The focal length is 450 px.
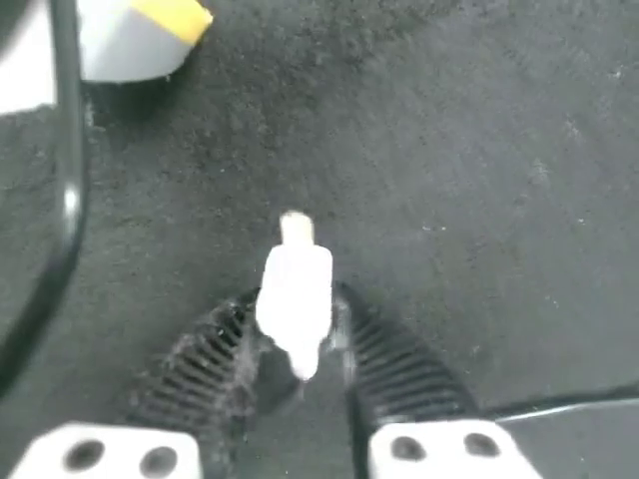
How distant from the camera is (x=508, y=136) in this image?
6.88 inches

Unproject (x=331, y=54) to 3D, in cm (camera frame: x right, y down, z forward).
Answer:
(0.6, -6.2, 15.9)

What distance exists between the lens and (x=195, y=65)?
0.152 m

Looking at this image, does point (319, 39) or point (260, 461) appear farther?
point (260, 461)

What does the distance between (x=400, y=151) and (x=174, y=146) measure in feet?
0.267

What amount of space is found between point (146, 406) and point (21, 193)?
105 millimetres

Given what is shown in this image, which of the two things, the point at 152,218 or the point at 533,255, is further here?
the point at 533,255

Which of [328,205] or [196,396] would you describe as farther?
[328,205]

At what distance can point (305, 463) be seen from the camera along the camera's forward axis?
0.185m

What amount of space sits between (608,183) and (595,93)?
1.44 inches

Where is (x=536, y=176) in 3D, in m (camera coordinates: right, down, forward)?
(0.088, -0.022, 0.180)

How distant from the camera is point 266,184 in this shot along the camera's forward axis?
0.163 m

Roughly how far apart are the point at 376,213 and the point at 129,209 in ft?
0.291

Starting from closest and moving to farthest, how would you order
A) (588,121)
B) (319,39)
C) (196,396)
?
(196,396) < (319,39) < (588,121)

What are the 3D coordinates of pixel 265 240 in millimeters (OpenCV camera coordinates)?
(-18, 3, 167)

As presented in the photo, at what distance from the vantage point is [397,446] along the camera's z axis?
2.96 inches

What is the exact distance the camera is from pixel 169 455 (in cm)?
7.1

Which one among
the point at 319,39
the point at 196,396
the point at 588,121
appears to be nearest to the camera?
the point at 196,396

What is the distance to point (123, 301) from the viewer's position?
0.532 feet

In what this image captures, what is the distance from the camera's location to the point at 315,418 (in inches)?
7.18

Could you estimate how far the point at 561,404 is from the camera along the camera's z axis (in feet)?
0.657

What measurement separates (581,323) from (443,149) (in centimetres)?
9.9

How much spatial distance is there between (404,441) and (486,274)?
0.400 ft
